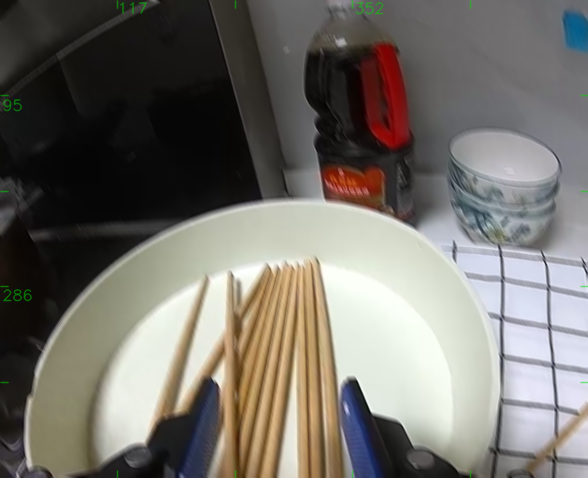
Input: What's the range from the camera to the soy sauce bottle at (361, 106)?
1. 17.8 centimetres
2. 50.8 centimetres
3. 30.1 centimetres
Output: 3
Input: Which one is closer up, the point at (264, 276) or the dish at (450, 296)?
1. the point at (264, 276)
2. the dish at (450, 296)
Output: 2
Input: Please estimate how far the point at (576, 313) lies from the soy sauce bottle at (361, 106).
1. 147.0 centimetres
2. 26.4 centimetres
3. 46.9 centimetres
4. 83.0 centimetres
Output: 2
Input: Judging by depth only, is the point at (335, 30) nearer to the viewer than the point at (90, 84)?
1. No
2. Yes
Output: 2
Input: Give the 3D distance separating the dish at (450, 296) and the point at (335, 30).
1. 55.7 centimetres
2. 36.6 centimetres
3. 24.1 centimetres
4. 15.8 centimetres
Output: 3
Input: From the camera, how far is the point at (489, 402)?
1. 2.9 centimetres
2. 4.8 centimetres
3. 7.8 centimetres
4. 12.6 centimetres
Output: 4
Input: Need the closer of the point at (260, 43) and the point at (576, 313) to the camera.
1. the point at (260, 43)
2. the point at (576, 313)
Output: 2
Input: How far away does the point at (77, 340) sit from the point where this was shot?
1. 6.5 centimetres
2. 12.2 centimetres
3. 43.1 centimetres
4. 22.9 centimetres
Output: 4
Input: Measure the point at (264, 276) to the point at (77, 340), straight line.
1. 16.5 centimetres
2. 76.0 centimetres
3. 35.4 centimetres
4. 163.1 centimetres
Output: 1
